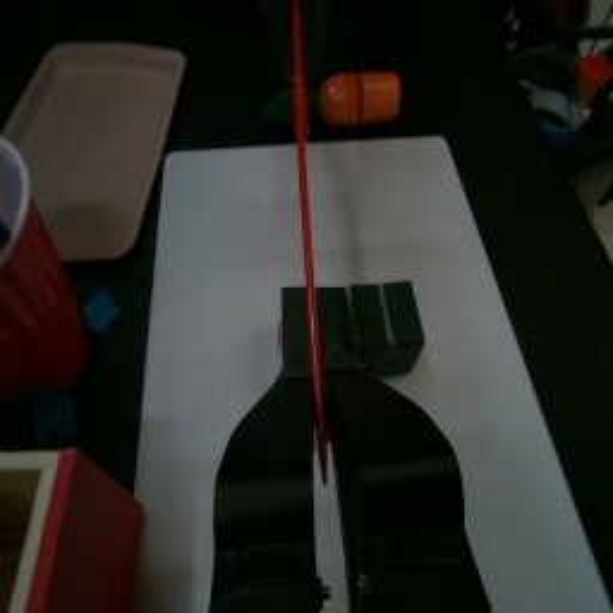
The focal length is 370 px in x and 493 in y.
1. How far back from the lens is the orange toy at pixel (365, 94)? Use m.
Looks like 0.37 m.
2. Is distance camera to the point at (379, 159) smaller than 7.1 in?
No.
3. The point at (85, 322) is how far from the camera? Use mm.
Somewhere near 281 mm.
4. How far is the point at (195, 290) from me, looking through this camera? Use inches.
It's about 12 in away.
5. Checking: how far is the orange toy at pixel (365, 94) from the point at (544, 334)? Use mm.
About 230 mm, straight-line.
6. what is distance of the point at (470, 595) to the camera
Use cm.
Depth: 6 cm.
